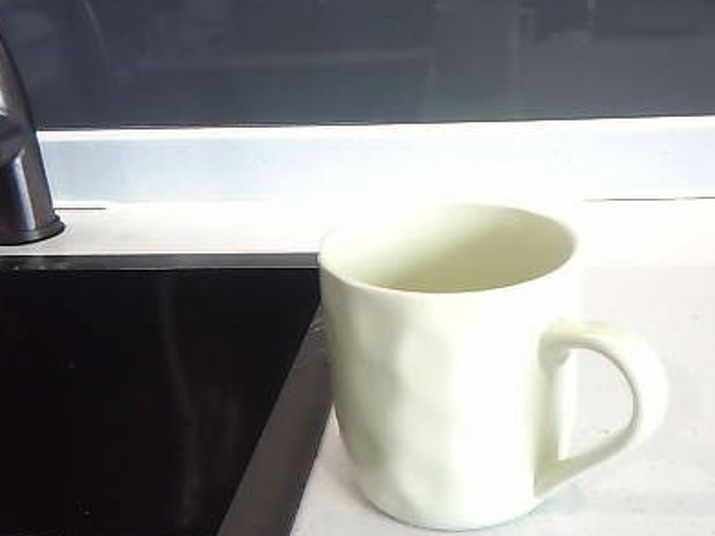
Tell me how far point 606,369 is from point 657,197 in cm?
25.3

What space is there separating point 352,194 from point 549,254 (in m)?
0.340

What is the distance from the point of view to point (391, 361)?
0.253m

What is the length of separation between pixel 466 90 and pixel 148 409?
30.8 cm

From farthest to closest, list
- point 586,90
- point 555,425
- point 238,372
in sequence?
point 586,90 > point 238,372 > point 555,425

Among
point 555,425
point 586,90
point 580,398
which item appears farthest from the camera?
point 586,90

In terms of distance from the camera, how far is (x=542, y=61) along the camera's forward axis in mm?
581

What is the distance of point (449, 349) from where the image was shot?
0.802ft

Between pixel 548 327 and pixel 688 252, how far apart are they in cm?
28.6

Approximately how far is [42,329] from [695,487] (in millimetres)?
402

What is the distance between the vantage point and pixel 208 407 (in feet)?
1.758

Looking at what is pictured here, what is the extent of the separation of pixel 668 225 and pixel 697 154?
6.4 centimetres

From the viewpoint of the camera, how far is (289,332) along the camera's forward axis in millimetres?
503

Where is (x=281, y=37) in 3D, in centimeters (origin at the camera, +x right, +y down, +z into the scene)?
(-5.3, -16.4, 60.5)

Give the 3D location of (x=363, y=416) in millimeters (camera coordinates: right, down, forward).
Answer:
(2, 49, 272)

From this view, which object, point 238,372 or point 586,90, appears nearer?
point 238,372

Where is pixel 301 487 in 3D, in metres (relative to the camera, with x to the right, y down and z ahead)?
(-0.020, 0.081, 0.305)

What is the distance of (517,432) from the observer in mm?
260

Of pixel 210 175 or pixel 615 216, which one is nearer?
pixel 615 216

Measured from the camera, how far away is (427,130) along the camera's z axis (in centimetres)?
58.9

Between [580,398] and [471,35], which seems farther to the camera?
[471,35]

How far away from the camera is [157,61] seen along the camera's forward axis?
625 mm

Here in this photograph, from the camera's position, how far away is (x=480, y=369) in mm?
247
